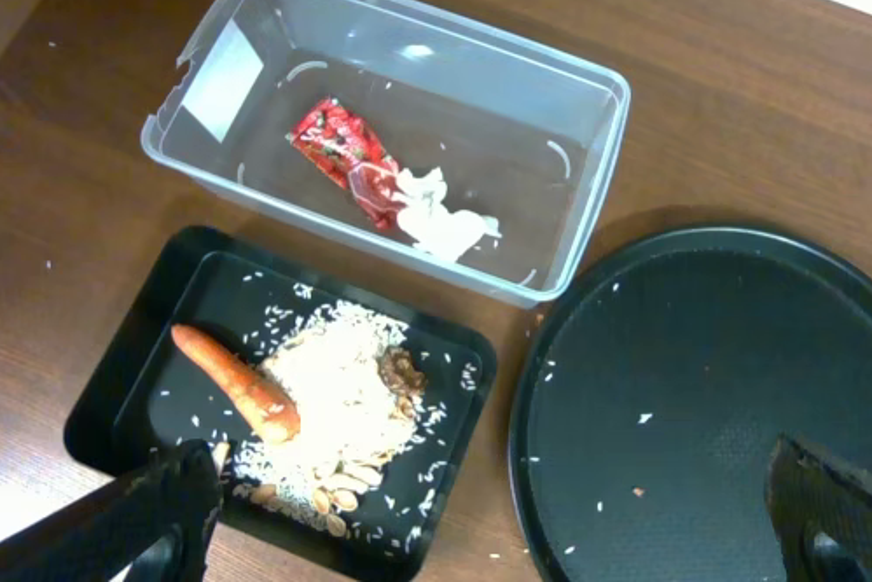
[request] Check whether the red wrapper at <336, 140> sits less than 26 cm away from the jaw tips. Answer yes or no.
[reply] No
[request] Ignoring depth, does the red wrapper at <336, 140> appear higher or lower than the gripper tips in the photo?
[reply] Higher
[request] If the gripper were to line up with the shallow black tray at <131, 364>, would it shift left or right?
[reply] Left
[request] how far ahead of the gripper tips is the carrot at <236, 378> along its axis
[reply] 10.7 in
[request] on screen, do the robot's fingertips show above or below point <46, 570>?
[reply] Above
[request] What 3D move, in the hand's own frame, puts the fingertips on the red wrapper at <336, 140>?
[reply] Left by 5.5 in, then down by 1.7 in, then forward by 16.5 in
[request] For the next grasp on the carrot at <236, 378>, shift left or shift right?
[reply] Left
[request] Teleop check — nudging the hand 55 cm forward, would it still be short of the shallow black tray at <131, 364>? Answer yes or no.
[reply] No
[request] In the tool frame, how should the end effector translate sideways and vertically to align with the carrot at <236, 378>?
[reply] Left by 7.7 in, then down by 7.4 in
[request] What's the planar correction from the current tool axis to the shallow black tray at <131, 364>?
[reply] Left by 11.0 in, then down by 7.2 in
